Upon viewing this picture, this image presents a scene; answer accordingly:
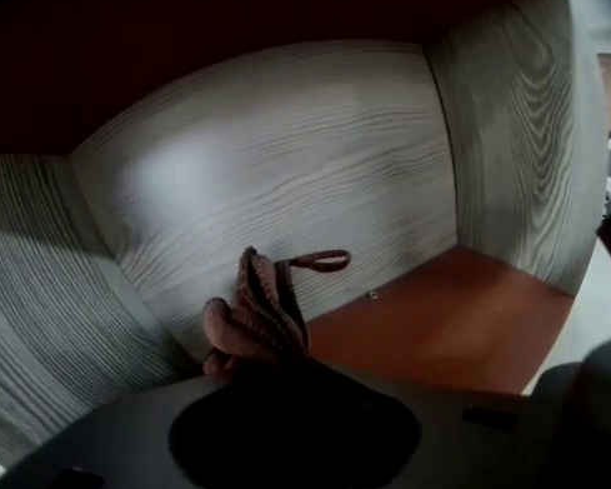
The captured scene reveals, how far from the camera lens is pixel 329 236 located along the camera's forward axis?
139 millimetres

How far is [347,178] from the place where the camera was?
0.432 feet

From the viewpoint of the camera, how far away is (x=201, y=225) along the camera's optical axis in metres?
0.112

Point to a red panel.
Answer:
(442, 318)

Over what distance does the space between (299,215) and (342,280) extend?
2.56 inches

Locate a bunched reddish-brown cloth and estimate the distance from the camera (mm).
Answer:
(259, 313), 92 mm

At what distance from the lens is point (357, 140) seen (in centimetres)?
12.6

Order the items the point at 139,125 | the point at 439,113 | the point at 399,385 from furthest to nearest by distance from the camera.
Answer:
the point at 439,113
the point at 139,125
the point at 399,385

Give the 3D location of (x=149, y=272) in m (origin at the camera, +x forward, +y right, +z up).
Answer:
(0.107, -0.109, -0.017)

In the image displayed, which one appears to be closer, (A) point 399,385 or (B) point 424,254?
(A) point 399,385

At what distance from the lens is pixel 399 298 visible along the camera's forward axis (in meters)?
0.147

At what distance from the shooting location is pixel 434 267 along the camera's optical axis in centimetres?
16.4

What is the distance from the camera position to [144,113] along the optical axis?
0.269ft

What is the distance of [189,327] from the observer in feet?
0.406

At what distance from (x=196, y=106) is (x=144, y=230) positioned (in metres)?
0.086

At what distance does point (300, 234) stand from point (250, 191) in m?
0.044

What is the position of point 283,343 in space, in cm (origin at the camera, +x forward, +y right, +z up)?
(8.7, -1.1, -5.0)

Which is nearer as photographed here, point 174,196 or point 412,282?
point 174,196

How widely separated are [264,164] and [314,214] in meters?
0.047
